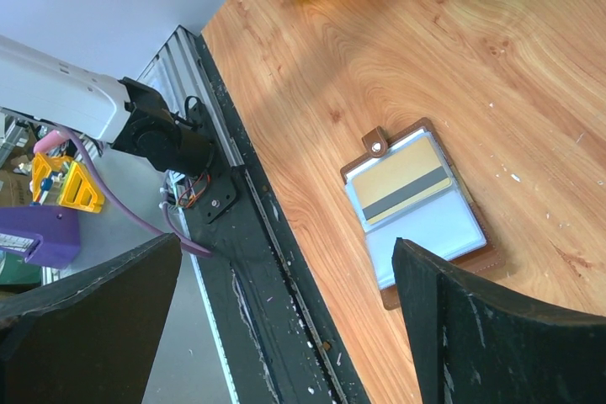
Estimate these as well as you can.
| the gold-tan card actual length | 0.085 m |
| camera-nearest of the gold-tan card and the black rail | the gold-tan card |
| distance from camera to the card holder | 0.295 m |
